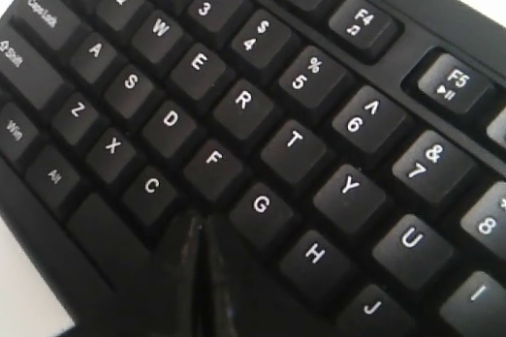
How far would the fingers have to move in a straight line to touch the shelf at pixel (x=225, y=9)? Not in the image
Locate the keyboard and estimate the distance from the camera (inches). (x=205, y=63), 5.8 inches
